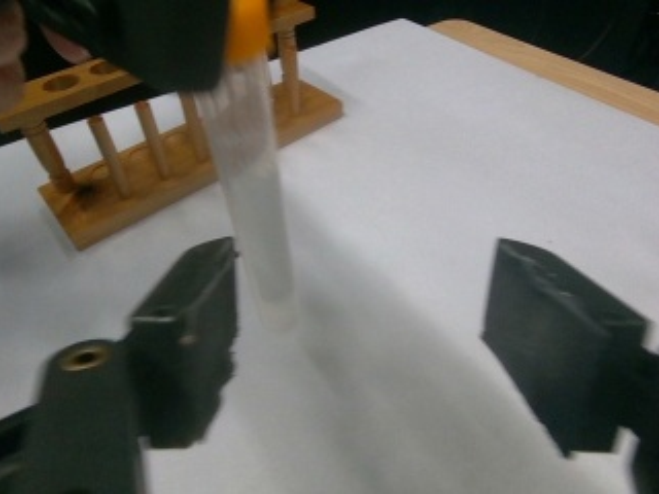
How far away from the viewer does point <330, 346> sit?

23.7cm.

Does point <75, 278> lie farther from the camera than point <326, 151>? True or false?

false

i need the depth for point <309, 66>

Looks like 47.0cm.

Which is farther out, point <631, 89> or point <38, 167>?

Point <631, 89>.

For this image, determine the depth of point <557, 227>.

Roughly 29.3cm.

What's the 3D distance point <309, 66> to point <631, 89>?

roughly 32.6cm

